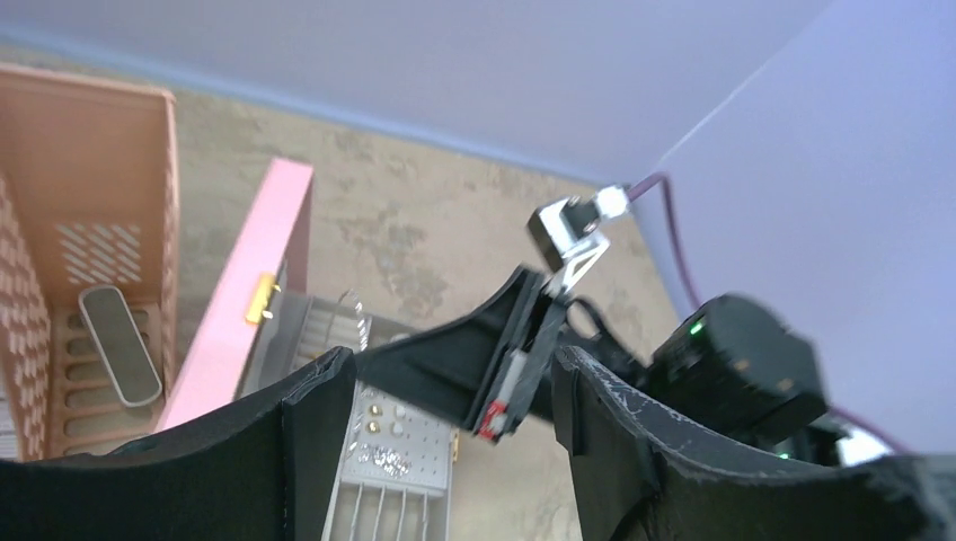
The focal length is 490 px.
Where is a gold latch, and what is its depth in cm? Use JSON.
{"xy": [257, 312], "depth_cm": 26.5}
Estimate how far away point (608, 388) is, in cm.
10.8
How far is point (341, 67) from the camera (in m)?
0.679
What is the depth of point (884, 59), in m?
0.708
